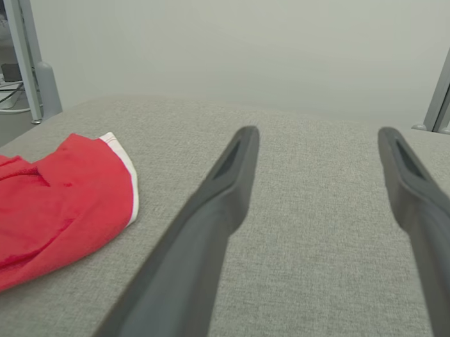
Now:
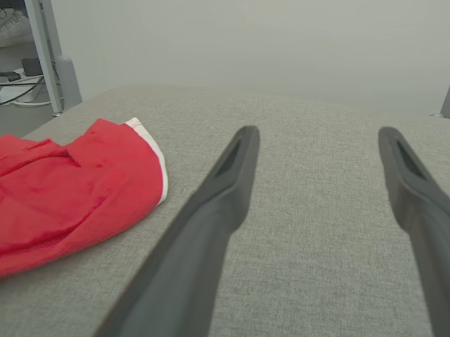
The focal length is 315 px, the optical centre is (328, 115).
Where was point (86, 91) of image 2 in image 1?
[65, 99]
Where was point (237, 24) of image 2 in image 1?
[221, 34]
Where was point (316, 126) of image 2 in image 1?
[295, 141]
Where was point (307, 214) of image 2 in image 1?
[280, 234]
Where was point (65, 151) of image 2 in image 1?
[35, 169]
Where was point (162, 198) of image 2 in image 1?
[132, 219]
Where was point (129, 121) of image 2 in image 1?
[104, 136]
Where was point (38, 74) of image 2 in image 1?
[18, 80]
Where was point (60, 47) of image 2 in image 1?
[40, 54]
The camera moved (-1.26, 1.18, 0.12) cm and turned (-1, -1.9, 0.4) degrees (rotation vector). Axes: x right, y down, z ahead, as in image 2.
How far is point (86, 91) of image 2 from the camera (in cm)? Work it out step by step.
Same point in image 1: (65, 99)
Lens distortion: too large to triangulate
Estimated depth ≈ 83.9 cm
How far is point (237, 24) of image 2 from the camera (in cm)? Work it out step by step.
Same point in image 1: (221, 34)
Lens distortion: small
With the camera's turn undone = (221, 34) rotated by (1, 1.9, -0.4) degrees = (231, 30)
Disparity in x = 231 - 237 = -6 px, too small to triangulate
Estimated depth ≈ 71.8 cm
